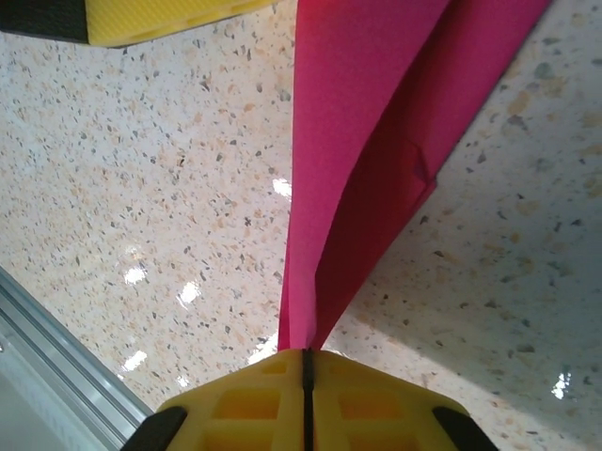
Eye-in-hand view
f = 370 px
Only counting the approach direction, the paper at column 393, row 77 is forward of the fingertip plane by 1.5 centimeters.
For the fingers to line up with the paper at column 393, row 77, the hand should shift 1.8 centimeters right.
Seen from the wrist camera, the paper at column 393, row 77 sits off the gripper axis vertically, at 6.7 centimeters up.
